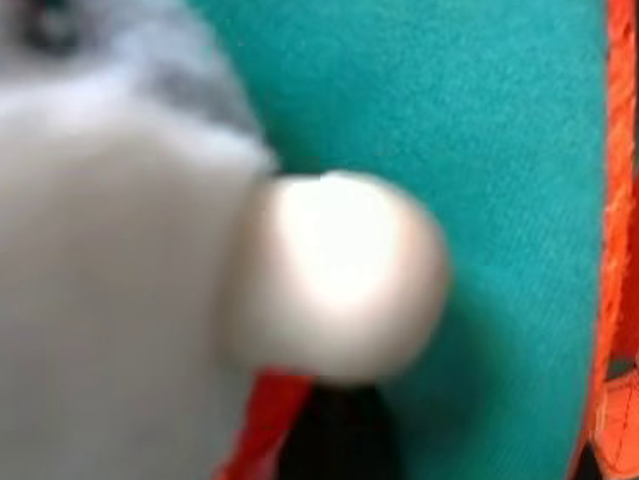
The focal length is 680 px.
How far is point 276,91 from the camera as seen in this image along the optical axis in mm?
72

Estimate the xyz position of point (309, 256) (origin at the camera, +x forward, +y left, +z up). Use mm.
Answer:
(63, 1, -2)

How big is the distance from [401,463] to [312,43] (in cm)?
5.2

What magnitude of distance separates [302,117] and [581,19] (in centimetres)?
2.9

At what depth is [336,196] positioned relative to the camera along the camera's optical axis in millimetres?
65

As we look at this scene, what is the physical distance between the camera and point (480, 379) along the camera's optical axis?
7.4 cm

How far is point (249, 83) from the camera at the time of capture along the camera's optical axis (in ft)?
0.235

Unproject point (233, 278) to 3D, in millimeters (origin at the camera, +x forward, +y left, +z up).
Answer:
(64, 8, -4)

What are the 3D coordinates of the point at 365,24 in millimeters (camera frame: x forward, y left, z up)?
(68, -5, 21)

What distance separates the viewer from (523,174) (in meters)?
0.068

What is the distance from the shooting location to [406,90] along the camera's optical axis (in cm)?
6.9

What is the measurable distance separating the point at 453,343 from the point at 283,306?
2.2cm

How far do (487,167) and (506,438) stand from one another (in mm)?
31

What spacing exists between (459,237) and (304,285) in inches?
0.75

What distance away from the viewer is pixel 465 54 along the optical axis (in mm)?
67

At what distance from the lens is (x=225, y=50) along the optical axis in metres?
0.071

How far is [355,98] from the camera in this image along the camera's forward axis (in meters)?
0.070
